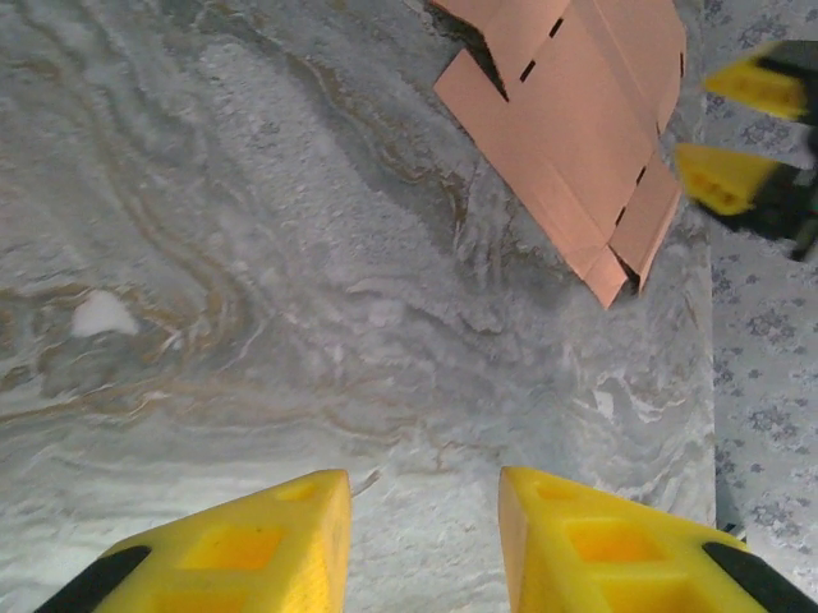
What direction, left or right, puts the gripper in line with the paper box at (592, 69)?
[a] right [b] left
[a] right
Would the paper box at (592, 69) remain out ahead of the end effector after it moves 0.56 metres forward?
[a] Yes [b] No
[b] No
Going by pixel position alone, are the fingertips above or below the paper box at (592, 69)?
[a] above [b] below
[b] below
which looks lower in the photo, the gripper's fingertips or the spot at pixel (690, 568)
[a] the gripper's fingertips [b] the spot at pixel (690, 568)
[b] the spot at pixel (690, 568)
